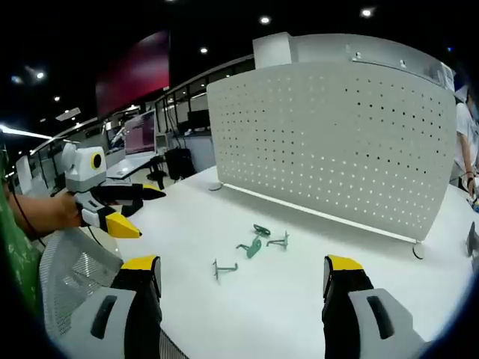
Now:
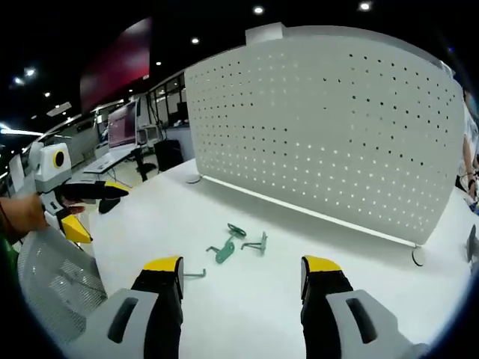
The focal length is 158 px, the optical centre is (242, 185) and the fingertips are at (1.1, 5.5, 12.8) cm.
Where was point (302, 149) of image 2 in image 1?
[315, 160]
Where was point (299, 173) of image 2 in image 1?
[313, 181]
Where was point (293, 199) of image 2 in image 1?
[308, 203]
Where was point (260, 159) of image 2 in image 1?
[278, 169]
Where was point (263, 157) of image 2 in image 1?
[280, 167]
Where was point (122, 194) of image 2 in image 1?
[157, 197]
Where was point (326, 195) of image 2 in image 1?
[336, 199]
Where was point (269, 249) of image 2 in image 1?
[290, 245]
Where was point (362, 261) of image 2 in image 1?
[368, 255]
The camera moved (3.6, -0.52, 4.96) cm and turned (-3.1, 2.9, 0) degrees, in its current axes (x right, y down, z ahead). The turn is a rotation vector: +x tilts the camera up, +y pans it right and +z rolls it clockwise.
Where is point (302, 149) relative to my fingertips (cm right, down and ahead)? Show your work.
Match in image 1: (315, 160)
Lens distortion: small
Without the rotation = (315, 160) rotated by (3.1, -2.9, 0) degrees = (306, 152)
Parallax in x = 306 − 302 = 4 px, too small to triangulate
Estimated depth ≈ 28.4 cm
Right of the camera ≈ 11.6 cm
Down from the camera ≈ -6.8 cm
Offset = (right, down, depth) − fingertips = (11.6, -6.8, 28.4) − (1.1, 5.5, 12.8) = (10.5, -12.3, 15.6) cm
Would closing now pinch that exact spot? no
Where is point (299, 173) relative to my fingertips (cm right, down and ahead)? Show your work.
Match in image 1: (313, 181)
Lens distortion: small
Without the rotation = (313, 181) rotated by (3.1, -2.9, 0) degrees = (304, 173)
Parallax in x = 304 − 299 = 5 px, too small to triangulate
Estimated depth ≈ 31.1 cm
Right of the camera ≈ 11.7 cm
Down from the camera ≈ -2.3 cm
Offset = (right, down, depth) − fingertips = (11.7, -2.3, 31.1) − (1.1, 5.5, 12.8) = (10.6, -7.8, 18.3) cm
Would closing now pinch that exact spot? no
